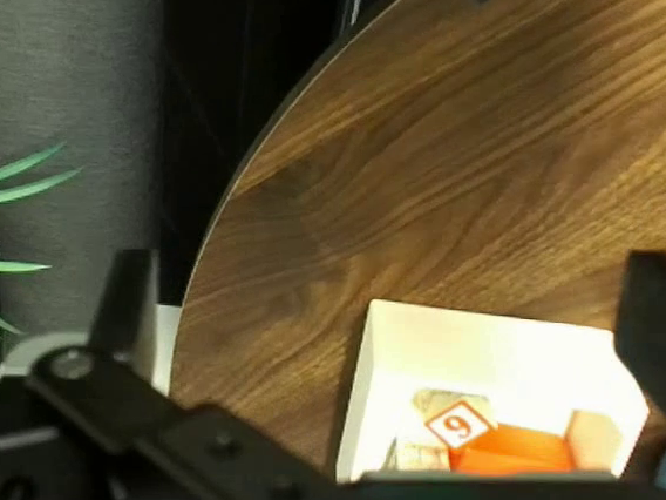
What's the depth to the point at (501, 344)?
Maybe 0.492 m.
Can you tell if the point at (266, 5) is more than 2 m away from the camera?
no
How far away from the viewer does the point at (93, 120) sit?
Estimated at 1.111 m.
Say the depth of the point at (483, 296).
I'd estimate 0.481 m.
i need the depth for the point at (110, 115)
Around 1.122 m.
